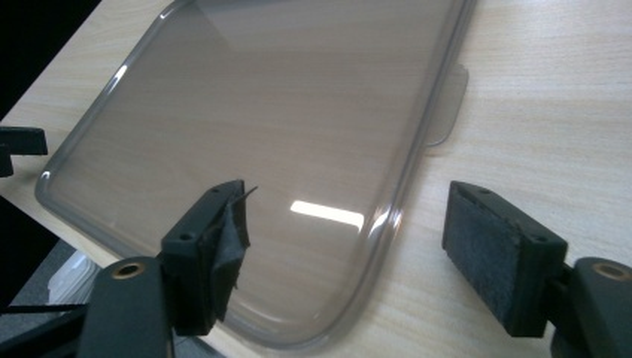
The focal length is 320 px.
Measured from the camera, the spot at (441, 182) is 0.14 m away.
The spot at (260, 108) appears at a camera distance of 0.20 m.
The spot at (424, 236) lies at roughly 0.13 m from the camera.
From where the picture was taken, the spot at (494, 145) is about 0.13 m away.
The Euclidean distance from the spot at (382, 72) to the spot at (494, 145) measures 0.07 m.
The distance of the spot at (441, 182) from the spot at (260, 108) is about 0.12 m.
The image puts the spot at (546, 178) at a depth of 0.12 m.
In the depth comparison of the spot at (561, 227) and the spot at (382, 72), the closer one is the spot at (561, 227).
